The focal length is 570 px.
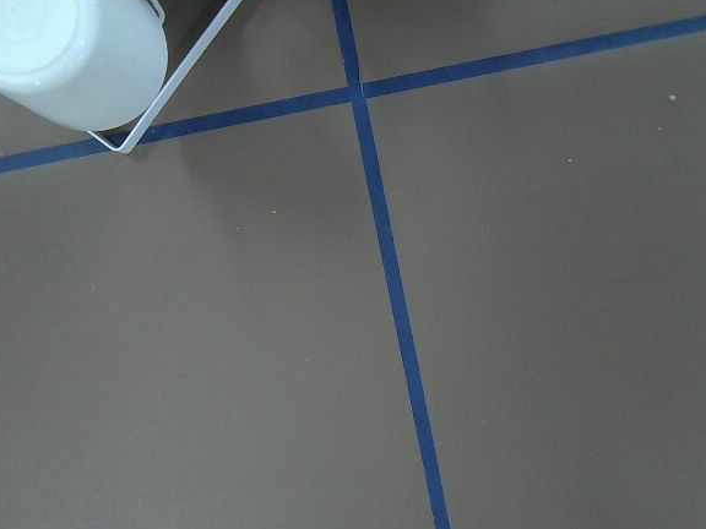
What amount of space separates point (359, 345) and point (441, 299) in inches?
2.46

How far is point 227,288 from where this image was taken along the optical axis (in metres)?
0.373

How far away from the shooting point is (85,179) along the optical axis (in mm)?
367

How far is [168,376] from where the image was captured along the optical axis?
0.377 metres

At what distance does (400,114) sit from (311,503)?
26.6 cm

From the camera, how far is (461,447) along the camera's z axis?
1.259ft

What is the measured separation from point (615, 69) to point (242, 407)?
32.8 centimetres

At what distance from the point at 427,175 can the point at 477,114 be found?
50 mm

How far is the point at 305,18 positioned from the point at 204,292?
18.7 cm

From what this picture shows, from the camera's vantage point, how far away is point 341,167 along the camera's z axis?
0.369m

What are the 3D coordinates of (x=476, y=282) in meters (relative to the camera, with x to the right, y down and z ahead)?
(0.081, 0.012, 0.376)

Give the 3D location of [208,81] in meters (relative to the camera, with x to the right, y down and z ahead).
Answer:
(-0.092, -0.117, 0.364)

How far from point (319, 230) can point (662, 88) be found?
23.9 cm

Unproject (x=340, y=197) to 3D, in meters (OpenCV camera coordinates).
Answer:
(-0.008, -0.043, 0.371)

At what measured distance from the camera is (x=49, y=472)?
379mm

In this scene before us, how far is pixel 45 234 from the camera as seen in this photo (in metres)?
0.369

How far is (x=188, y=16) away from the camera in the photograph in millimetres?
359

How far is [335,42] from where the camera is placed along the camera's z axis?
0.364 metres
